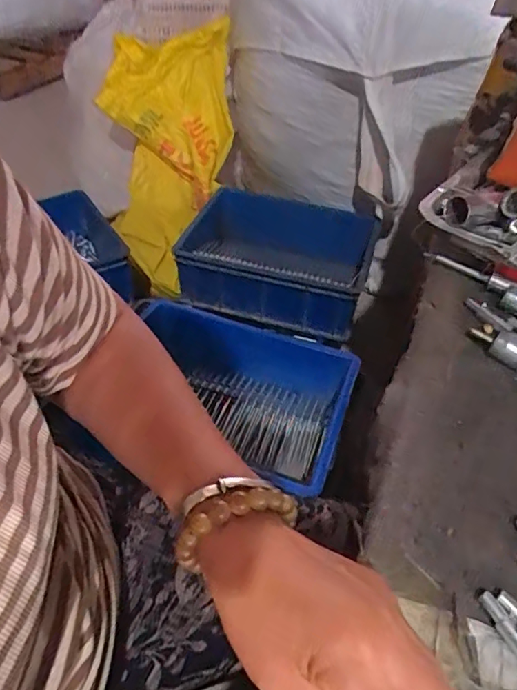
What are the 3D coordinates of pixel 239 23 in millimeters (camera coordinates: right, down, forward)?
(-47, -801, 1238)

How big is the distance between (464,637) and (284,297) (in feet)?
2.657

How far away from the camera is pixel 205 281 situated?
1.096 meters

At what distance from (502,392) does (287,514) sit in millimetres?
234

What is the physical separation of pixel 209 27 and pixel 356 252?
28.61 inches

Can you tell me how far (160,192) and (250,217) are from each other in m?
0.285

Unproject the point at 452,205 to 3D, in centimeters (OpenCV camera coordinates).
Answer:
(19.0, -13.6, 48.7)

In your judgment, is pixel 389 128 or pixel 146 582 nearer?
pixel 146 582

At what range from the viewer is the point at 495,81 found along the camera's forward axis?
1.903 ft

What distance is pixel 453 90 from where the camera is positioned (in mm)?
919

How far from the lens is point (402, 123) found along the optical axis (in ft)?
3.361

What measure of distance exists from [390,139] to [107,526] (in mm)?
966

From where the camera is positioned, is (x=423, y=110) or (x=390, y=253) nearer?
(x=423, y=110)

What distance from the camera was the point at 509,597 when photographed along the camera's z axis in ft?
0.967

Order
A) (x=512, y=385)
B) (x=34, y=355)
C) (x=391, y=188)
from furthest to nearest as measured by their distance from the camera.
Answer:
(x=391, y=188) → (x=512, y=385) → (x=34, y=355)

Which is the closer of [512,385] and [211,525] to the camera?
[211,525]

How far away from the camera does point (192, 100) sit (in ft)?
4.403

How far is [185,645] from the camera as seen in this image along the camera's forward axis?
0.432 meters

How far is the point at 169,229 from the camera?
4.455ft

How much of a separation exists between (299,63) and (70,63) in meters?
1.093

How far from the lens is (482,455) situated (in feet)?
1.210

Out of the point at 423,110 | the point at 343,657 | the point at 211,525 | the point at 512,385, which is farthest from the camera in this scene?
the point at 423,110

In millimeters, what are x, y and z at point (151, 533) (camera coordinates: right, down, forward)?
(-99, 175, 462)
